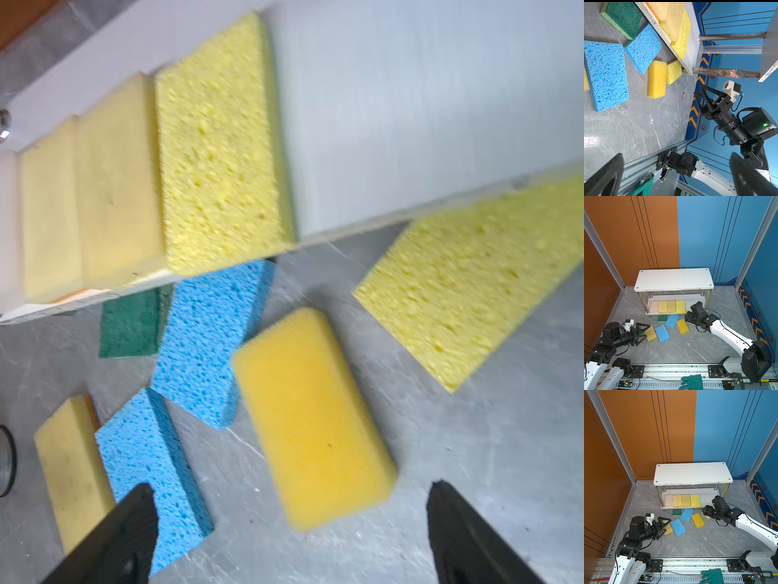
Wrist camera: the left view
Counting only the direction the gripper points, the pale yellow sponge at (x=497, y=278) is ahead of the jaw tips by 10.7 cm.
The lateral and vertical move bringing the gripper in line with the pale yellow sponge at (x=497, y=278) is 10.8 cm to the right and 1.1 cm up.
